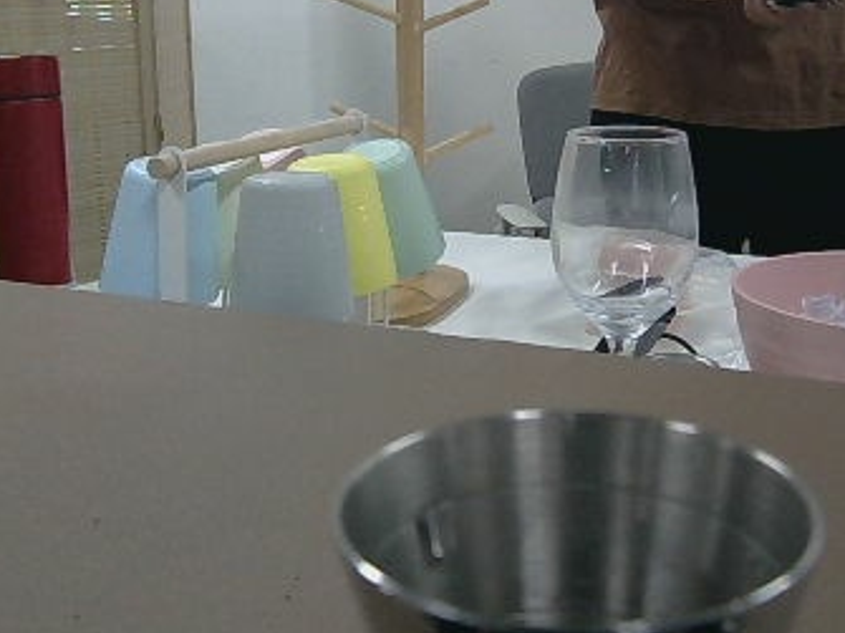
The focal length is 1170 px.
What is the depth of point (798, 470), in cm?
40.7
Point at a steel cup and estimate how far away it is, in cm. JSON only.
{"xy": [578, 596], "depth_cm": 13.8}
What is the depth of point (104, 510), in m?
0.380
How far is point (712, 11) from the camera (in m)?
1.463
